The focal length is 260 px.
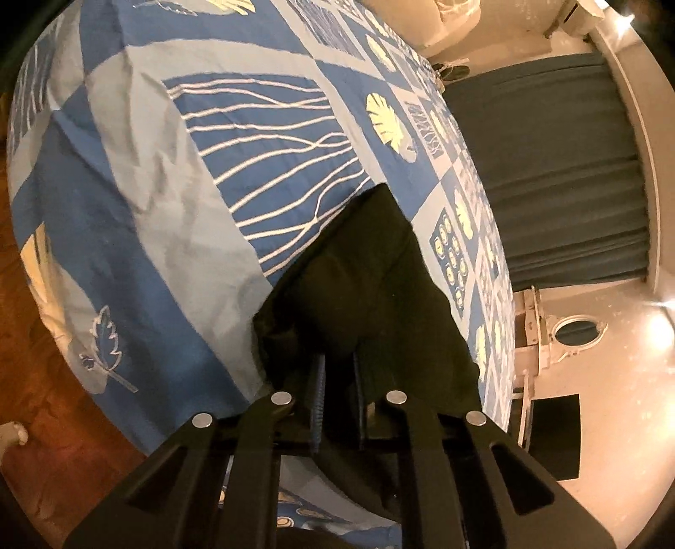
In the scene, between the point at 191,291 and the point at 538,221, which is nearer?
the point at 191,291

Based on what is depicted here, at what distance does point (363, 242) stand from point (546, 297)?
3.741 m

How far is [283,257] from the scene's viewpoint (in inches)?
5.35

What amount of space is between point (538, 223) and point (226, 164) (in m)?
3.312

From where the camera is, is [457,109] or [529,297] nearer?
[457,109]

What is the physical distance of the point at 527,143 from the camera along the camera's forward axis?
75.25 inches

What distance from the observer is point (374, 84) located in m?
0.320

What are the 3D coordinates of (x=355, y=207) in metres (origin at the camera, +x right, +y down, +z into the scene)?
(0.012, -0.052, 0.178)

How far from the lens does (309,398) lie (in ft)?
0.252

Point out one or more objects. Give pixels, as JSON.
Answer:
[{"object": "oval mirror", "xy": [573, 333]}]

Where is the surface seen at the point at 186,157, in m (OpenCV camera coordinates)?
(-0.072, -0.059, 0.097)

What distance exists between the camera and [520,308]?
2.507 metres

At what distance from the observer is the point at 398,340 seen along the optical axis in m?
0.154

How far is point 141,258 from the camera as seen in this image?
0.270 feet

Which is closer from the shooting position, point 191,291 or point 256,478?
point 256,478

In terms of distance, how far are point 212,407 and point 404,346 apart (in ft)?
0.383

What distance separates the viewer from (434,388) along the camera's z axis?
0.165 m

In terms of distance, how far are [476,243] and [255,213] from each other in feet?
2.187
